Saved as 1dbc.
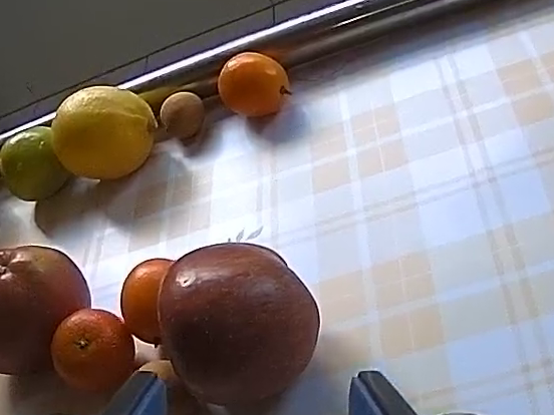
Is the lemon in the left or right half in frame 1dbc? left
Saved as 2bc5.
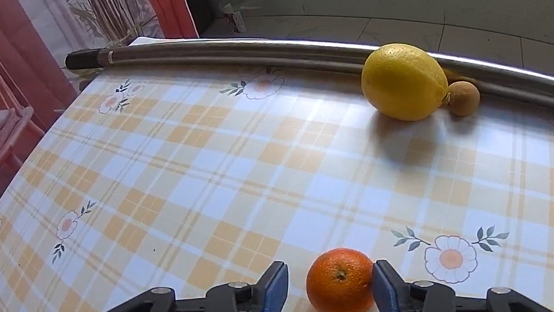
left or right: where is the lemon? right
